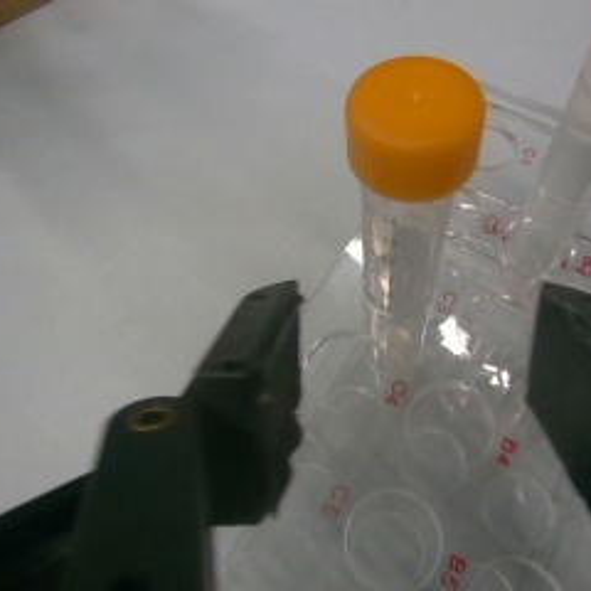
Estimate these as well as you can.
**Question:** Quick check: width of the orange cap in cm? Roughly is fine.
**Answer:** 2 cm.

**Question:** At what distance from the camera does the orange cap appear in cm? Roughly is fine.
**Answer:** 8 cm.

